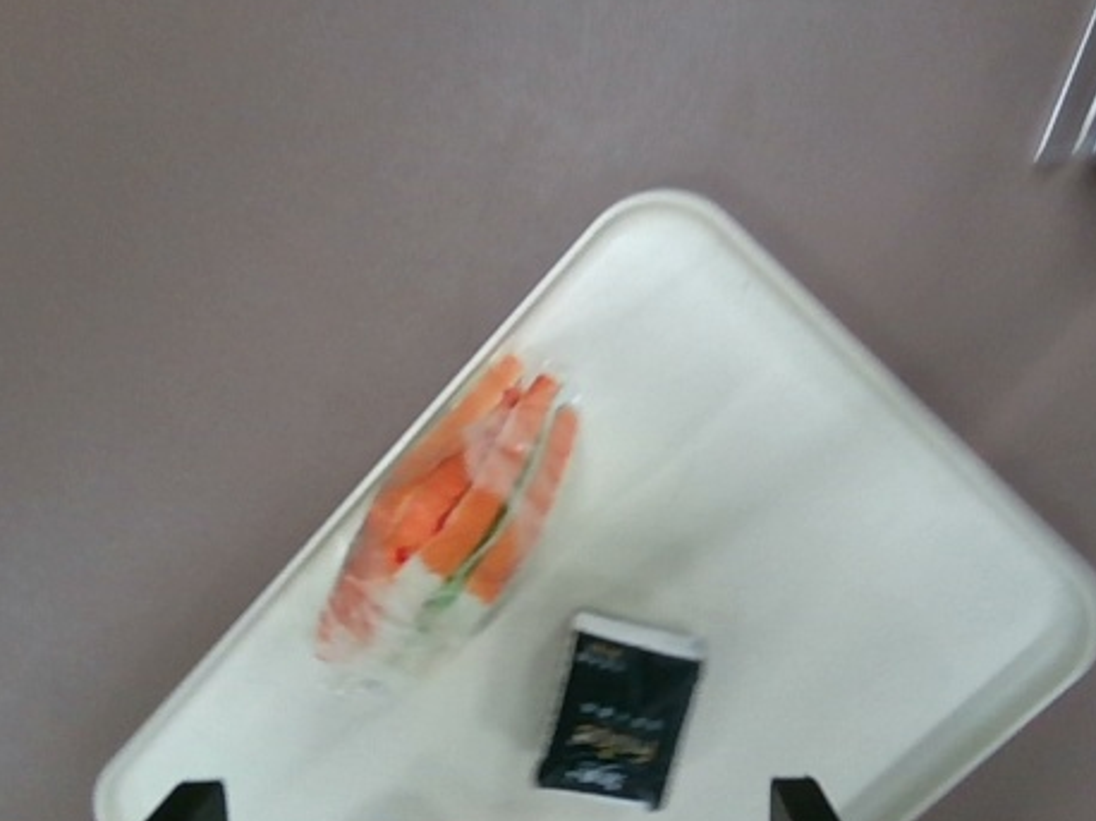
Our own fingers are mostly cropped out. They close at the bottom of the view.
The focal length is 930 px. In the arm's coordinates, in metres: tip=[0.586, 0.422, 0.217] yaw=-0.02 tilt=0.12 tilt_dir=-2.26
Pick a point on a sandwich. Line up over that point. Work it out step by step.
Sandwich: pixel (451, 530)
Spot straight below the gripper: (584, 481)
Error right in the picture ~ -0.036 m
Error up in the picture ~ 0.006 m (as if seen from straight overhead; perspective puts the point's pixel below the landing spot)
Picture right, in the arm's axes = (cos(yaw), sin(yaw)) = (cos(-0.02), sin(-0.02)) = (1.000, -0.020)
Picture up, in the arm's axes = (-sin(yaw), cos(yaw)) = (0.020, 1.000)
Move = error right * picture right + error up * picture up = -0.036 * (1.000, -0.020) + 0.006 * (0.020, 1.000) = (-0.036, 0.007) m
New position = tip + move = (0.586, 0.422) + (-0.036, 0.007) = (0.550, 0.429) m
Distance to move = sqrt((-0.036)**2 + 0.007**2) = 0.037 m
Lined up already (within 0.02 m)? 0.037 >= 0.02, so no
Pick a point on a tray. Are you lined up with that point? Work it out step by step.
Tray: pixel (843, 542)
Spot straight below the gripper: (584, 481)
Error right in the picture ~ 0.104 m
Error up in the picture ~ -0.026 m
Picture right, in the arm's axes = (cos(yaw), sin(yaw)) = (cos(-0.02), sin(-0.02)) = (1.000, -0.020)
Picture up, in the arm's axes = (-sin(yaw), cos(yaw)) = (0.020, 1.000)
Move = error right * picture right + error up * picture up = 0.104 * (1.000, -0.020) + (-0.026) * (0.020, 1.000) = (0.103, -0.028) m
New position = tip + move = (0.586, 0.422) + (0.103, -0.028) = (0.689, 0.394) m
Distance to move = sqrt(0.103**2 + (-0.028)**2) = 0.107 m
Lined up (within 0.02 m)? 0.107 >= 0.02, so no
